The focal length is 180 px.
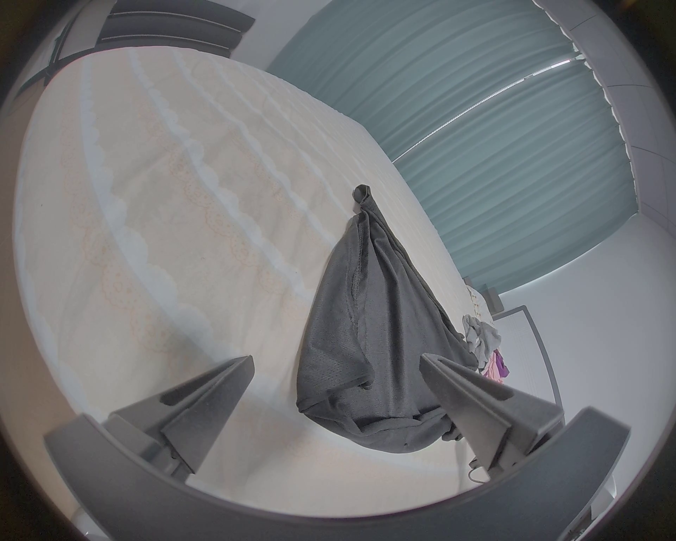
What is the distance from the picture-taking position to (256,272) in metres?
0.12

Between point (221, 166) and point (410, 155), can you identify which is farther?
point (410, 155)

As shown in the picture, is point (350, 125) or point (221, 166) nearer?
point (221, 166)

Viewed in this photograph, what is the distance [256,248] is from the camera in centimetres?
12.9

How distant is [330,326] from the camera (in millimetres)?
137

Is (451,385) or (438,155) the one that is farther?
(438,155)

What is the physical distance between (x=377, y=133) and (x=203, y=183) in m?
1.65

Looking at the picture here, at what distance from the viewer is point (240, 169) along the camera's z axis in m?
0.14

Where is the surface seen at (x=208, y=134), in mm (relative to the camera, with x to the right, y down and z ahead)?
(-125, -132, 128)

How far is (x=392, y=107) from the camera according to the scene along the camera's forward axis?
112.0 centimetres

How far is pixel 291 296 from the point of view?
136 mm

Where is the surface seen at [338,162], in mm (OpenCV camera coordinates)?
(3, -211, 328)

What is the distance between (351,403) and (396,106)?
1.77 metres

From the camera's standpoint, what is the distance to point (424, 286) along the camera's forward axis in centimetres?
35.8

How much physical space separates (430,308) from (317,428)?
0.982 ft

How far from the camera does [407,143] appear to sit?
4.076ft

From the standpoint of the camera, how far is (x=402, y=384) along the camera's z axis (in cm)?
16.8

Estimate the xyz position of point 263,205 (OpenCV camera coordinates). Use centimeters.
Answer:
(-6.6, -5.7, 15.0)

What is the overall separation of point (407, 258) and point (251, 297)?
29.5 centimetres

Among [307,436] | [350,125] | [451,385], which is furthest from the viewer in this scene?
[350,125]

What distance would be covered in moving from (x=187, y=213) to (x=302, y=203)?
11.8 cm

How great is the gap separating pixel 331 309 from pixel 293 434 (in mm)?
96

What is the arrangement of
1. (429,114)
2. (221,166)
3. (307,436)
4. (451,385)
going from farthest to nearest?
(429,114) → (221,166) → (307,436) → (451,385)
